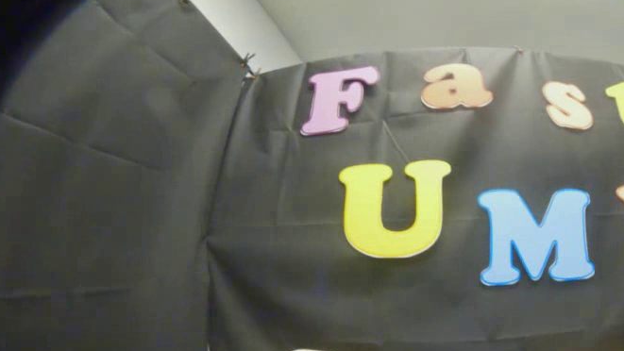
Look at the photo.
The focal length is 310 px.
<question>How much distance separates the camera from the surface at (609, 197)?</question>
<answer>22.4 in</answer>
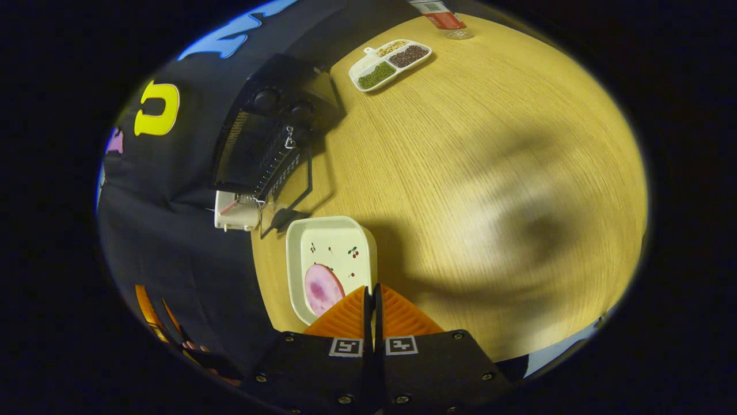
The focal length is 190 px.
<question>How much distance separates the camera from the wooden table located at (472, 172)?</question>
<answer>5.8 in</answer>
